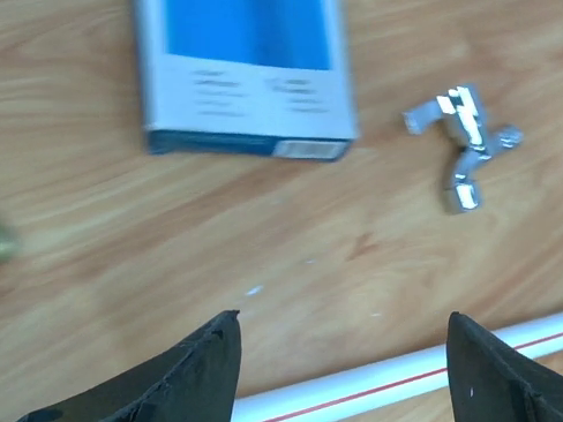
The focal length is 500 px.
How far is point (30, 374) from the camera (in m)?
0.232
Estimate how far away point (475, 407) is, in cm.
11.5
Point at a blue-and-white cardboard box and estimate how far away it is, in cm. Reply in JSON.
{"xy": [242, 39], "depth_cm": 26.8}
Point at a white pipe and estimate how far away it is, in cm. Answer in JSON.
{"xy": [293, 408], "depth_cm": 26.7}
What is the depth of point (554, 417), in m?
0.077
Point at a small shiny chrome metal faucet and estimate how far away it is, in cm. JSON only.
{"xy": [456, 107], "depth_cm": 33.3}
